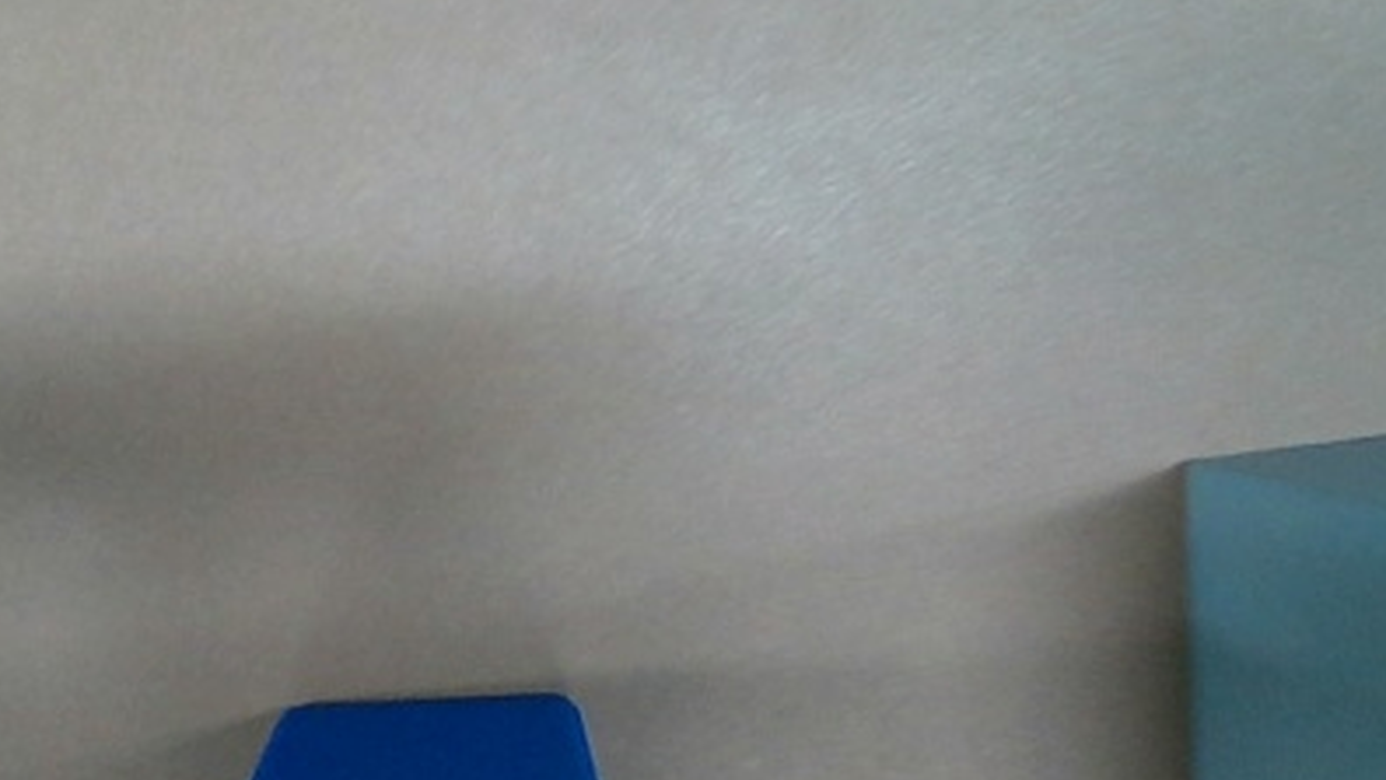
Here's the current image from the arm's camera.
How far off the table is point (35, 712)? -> 0.0 cm
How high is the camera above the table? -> 19.8 cm
